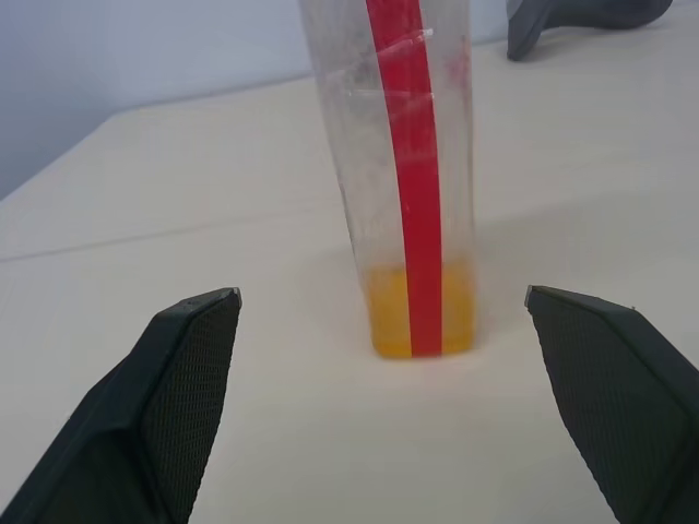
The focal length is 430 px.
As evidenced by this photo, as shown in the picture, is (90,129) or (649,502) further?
(90,129)

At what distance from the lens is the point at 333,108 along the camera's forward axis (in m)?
0.14

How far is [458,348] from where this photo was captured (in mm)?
168

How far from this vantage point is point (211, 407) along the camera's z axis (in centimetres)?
8.1

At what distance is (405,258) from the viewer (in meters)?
0.16

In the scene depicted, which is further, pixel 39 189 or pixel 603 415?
pixel 39 189

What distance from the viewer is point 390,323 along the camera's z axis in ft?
0.56

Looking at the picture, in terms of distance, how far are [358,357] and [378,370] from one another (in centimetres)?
1.1

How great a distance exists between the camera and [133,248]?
0.29 m

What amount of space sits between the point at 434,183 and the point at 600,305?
71mm

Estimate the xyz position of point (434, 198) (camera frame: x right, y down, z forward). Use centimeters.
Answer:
(2.8, -2.2, 14.2)

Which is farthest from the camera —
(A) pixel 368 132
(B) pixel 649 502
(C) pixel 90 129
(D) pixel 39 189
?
(C) pixel 90 129

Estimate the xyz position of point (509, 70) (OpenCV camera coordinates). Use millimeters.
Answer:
(171, -209, 456)

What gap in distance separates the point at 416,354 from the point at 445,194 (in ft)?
0.21

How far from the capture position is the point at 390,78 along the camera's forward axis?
12.5 cm

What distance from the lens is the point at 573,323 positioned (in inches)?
3.28

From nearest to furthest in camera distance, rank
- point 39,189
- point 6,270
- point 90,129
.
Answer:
1. point 6,270
2. point 39,189
3. point 90,129

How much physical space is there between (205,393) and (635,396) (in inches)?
2.81

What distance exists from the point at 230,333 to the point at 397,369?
89mm

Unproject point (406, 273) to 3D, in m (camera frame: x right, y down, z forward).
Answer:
(0.021, 0.003, 0.159)

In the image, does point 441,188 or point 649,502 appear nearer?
point 649,502

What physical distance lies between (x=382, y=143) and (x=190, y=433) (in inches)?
3.95

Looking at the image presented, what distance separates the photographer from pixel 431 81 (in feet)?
0.41
